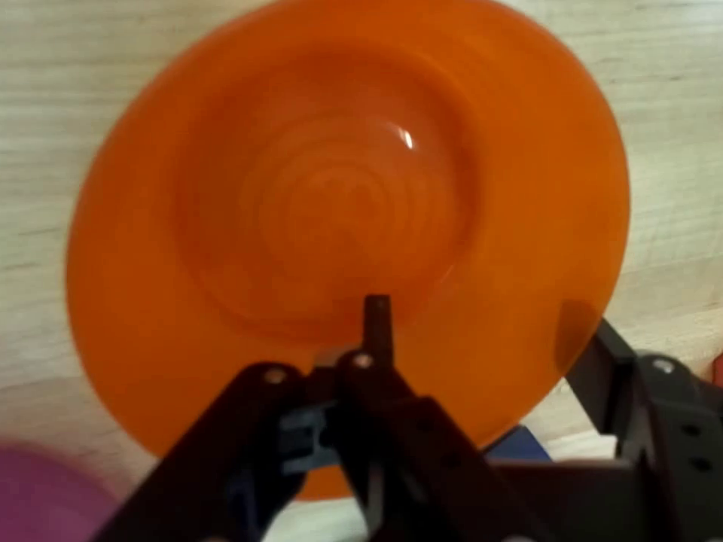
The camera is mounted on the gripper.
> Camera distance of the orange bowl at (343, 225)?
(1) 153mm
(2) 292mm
(1) 153mm
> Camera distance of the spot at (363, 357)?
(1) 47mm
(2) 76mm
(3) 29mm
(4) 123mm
(4) 123mm
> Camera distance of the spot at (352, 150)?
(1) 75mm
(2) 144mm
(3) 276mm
(2) 144mm
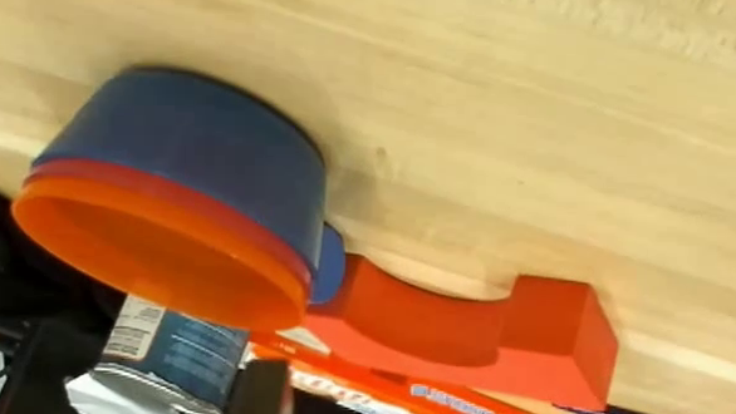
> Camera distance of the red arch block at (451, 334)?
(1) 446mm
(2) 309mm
(1) 446mm
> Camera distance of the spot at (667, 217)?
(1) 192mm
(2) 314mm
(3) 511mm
(2) 314mm
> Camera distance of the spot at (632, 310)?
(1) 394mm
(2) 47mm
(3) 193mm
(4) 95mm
(1) 394mm
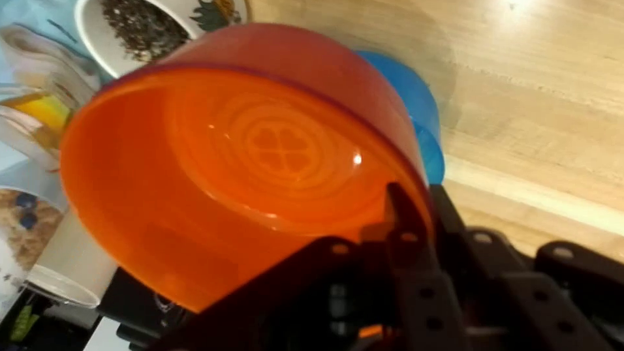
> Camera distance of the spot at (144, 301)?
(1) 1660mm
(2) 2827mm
(2) 2827mm
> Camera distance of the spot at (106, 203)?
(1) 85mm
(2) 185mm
(2) 185mm
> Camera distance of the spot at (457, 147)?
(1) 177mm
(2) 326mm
(2) 326mm
